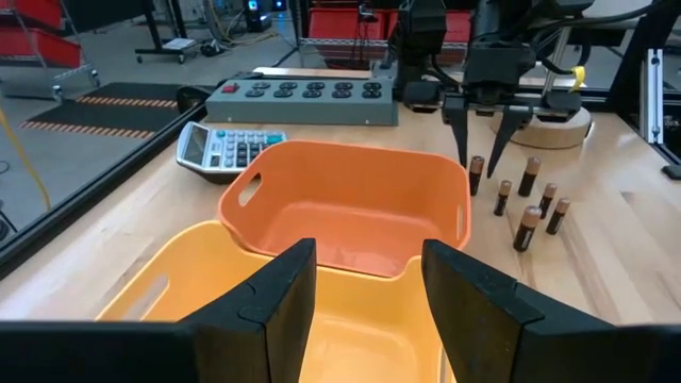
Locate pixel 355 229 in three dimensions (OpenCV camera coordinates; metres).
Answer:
(0.014, 0.037, 0.380)

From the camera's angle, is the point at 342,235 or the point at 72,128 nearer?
the point at 342,235

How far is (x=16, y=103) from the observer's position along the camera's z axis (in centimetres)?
351.6

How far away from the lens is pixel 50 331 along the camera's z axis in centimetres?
3.5

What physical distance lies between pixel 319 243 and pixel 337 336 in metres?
0.110

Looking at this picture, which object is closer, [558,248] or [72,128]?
[558,248]

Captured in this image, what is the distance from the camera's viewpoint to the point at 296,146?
37.8cm

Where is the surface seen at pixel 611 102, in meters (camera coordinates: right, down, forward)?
(0.475, -0.165, 0.605)

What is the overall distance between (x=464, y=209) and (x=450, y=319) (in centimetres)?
21.9

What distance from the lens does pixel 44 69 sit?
3.658 m

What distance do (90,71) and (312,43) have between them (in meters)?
2.697

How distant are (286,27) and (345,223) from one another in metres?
6.182

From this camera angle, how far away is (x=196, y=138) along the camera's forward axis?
489 mm

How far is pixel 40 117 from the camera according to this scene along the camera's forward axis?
321.2 centimetres

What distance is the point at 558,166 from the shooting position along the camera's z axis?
473 millimetres

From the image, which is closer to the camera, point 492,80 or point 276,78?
point 492,80

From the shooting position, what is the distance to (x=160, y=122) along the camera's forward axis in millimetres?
3004
